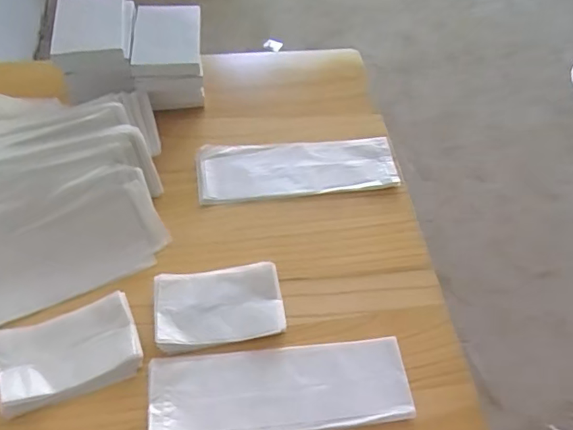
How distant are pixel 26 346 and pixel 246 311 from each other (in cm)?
21.2

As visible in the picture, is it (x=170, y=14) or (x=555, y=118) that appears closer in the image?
(x=170, y=14)

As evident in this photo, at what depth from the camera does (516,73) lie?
4.777 feet

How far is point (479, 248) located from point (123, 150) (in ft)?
2.726

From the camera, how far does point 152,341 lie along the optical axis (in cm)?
50.6

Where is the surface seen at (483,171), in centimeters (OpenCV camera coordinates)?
(50.5, -11.2, 129.1)

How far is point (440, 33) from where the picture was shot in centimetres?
156.8

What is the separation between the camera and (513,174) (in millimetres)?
1269

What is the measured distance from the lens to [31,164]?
55.3cm

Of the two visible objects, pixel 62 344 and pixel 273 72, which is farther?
pixel 273 72

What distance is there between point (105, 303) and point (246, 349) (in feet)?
0.488

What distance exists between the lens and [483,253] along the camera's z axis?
1.101 meters

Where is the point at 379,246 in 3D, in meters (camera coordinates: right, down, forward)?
(0.107, 0.036, 0.578)

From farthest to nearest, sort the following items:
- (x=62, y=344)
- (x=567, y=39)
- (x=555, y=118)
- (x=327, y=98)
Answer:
(x=567, y=39), (x=555, y=118), (x=327, y=98), (x=62, y=344)

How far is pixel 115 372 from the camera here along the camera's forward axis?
0.483 m

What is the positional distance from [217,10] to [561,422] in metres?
1.350

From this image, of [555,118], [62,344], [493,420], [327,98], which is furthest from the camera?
[555,118]

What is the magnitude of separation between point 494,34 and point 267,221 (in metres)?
1.253

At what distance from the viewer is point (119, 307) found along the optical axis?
1.660 ft

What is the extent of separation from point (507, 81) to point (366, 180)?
1028 millimetres

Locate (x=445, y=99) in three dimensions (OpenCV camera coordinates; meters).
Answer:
(0.451, -0.328, 1.427)

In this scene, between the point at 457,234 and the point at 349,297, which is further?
the point at 457,234

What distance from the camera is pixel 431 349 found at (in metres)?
0.505
